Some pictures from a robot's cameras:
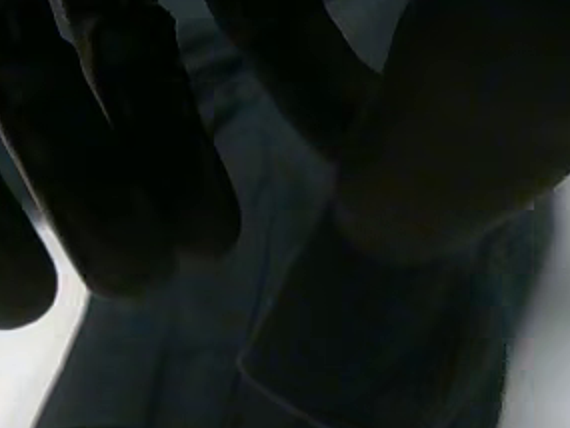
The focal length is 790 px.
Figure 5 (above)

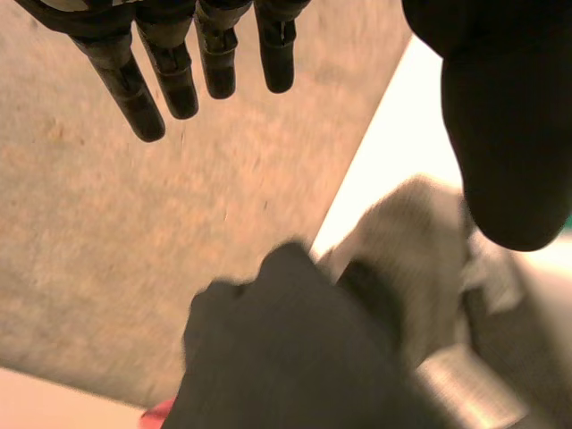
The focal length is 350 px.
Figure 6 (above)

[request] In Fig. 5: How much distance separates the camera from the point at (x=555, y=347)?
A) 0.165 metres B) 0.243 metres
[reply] B)
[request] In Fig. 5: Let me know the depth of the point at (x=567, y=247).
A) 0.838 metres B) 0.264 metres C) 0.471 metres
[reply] B)
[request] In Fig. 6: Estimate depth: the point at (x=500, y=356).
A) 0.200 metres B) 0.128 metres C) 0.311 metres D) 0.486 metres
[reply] A)
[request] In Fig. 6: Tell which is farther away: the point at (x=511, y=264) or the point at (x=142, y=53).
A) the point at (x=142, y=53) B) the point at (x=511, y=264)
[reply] A)
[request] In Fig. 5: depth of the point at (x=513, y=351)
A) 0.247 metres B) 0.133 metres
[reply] A)
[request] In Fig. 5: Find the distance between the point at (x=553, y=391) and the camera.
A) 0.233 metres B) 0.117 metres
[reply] A)
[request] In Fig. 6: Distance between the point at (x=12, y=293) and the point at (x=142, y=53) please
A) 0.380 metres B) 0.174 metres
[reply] A)
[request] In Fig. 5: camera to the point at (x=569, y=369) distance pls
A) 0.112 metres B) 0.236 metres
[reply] B)
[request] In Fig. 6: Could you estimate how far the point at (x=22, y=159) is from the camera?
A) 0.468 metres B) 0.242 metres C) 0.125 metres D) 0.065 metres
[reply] A)
